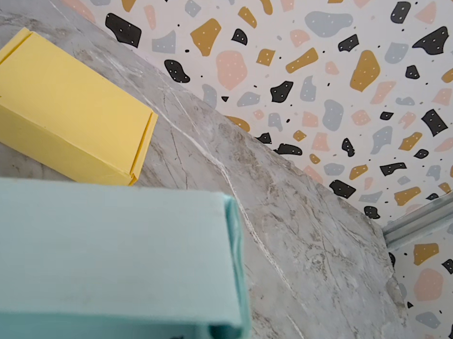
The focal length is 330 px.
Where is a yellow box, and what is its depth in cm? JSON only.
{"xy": [38, 101], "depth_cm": 28.7}
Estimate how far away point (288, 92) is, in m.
0.540
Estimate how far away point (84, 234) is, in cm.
7.5
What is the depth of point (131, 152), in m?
0.322
